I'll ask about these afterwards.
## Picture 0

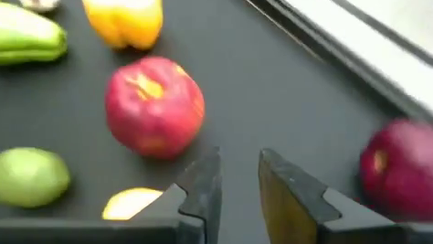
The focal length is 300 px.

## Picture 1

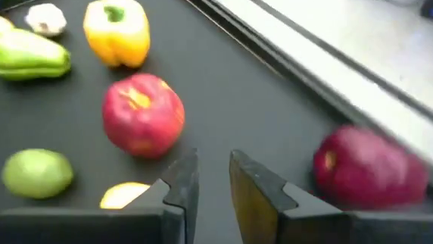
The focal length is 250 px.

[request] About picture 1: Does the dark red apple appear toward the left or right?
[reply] right
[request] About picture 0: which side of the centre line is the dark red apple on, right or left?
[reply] right
